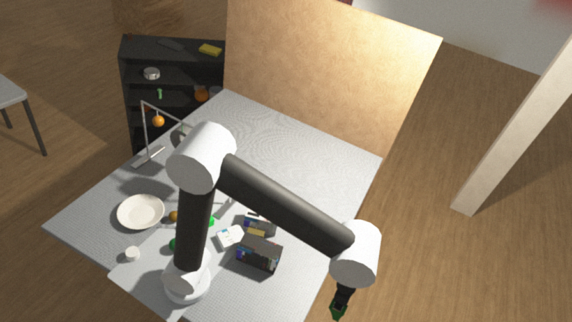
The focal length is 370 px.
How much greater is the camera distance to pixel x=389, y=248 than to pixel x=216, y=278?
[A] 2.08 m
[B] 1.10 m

B

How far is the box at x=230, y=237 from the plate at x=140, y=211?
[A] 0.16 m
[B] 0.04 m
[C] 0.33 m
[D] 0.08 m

C

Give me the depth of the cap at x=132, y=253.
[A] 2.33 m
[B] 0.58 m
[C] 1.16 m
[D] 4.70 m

C

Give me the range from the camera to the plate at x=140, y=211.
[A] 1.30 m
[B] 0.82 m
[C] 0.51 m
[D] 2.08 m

A

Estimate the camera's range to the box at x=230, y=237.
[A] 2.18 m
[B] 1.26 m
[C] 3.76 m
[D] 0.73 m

B

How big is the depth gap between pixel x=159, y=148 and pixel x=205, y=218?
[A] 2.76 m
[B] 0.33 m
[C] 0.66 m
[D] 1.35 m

C

